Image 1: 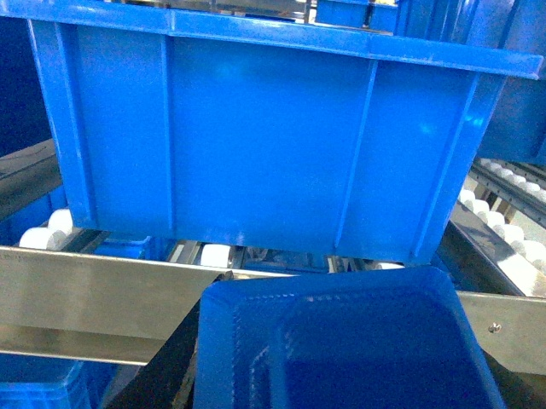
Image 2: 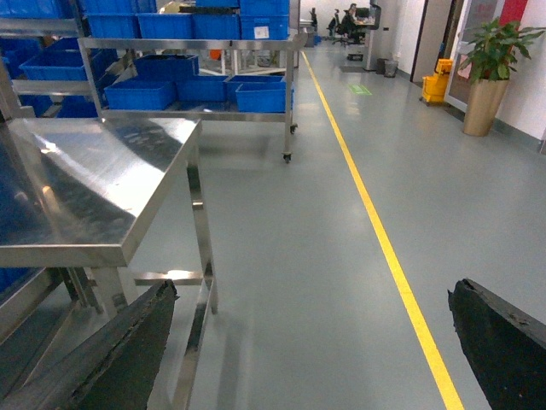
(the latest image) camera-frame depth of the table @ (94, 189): 61.3 cm
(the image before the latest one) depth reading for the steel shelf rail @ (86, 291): 23.4 cm
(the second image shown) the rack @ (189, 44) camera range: 235.1 cm
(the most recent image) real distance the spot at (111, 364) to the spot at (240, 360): 124.5 cm
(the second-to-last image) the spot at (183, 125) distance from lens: 24.1 cm
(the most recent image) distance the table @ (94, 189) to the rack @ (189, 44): 208.8 cm
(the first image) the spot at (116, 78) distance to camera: 22.8 cm
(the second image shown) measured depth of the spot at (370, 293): 149.4 cm
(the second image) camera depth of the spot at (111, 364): 6.8 cm
